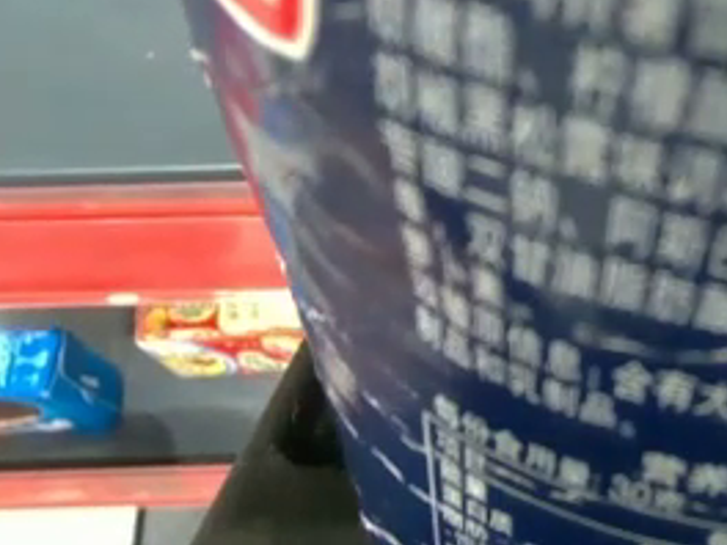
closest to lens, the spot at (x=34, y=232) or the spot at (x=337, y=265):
The spot at (x=337, y=265).
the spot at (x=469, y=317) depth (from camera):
4.8 cm.
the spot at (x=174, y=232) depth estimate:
29.5 cm.
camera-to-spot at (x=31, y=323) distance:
64.3 cm.
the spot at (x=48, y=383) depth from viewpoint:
62.1 cm.
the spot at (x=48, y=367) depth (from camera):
62.3 cm.
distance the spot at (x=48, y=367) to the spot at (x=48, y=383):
1.0 cm.
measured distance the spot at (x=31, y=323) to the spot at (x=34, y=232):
36.2 cm.
